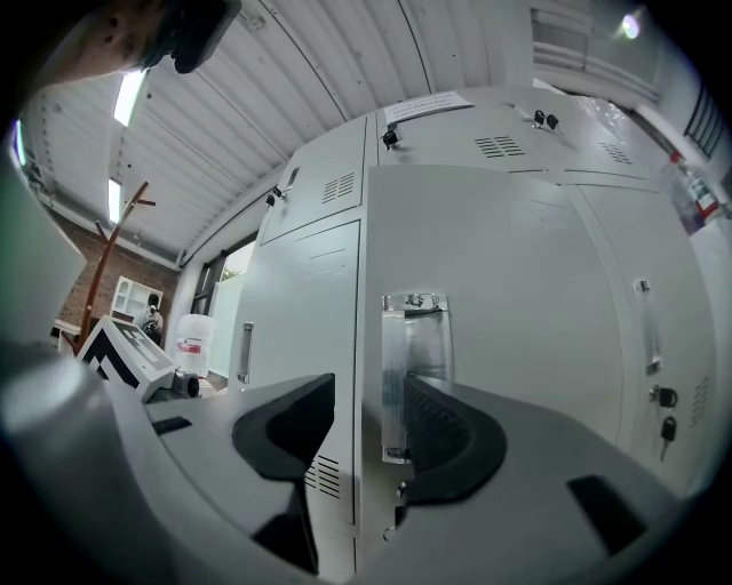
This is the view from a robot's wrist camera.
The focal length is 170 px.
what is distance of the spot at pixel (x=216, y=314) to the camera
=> 195.2 cm
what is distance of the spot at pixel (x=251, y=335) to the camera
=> 26.7 cm
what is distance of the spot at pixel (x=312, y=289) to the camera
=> 23.7 cm
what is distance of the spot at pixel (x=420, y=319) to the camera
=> 11.1 cm
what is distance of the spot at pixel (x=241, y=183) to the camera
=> 156.5 cm
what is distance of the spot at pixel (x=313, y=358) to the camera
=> 20.2 cm
